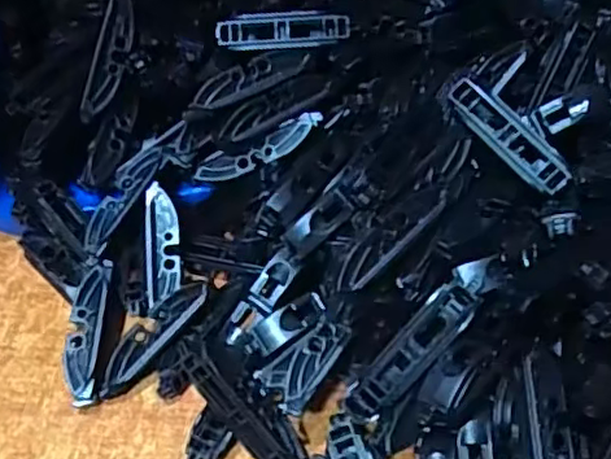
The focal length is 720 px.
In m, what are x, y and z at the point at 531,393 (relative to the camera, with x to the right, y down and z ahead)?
(0.098, 0.071, 0.315)

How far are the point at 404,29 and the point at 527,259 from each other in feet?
0.51

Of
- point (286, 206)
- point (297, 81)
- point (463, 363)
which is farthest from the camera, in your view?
point (297, 81)

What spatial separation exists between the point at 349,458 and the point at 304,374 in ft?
0.14

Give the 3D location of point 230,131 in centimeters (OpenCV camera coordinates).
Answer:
(-4.1, -5.4, 39.6)

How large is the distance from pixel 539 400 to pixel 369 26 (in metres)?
0.23

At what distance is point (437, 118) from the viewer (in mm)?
389

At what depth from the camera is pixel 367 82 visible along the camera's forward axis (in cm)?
41.6

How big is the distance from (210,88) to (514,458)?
9.62 inches

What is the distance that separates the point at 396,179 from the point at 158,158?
0.15 metres

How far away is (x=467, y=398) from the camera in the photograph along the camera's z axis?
0.31 m

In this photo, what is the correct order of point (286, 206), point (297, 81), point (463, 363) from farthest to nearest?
point (297, 81)
point (286, 206)
point (463, 363)

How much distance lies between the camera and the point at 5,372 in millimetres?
392

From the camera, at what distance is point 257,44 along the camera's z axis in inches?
16.12

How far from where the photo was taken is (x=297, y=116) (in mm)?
409

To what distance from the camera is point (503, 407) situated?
32.5 cm

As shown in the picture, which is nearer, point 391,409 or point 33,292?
point 391,409

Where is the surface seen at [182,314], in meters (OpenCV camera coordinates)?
(-0.065, 0.045, 0.381)

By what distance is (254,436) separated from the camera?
0.34m

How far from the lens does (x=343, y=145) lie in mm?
399

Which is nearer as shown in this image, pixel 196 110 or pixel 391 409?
pixel 391 409

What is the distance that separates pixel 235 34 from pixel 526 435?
0.26m

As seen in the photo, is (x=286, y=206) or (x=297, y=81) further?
(x=297, y=81)
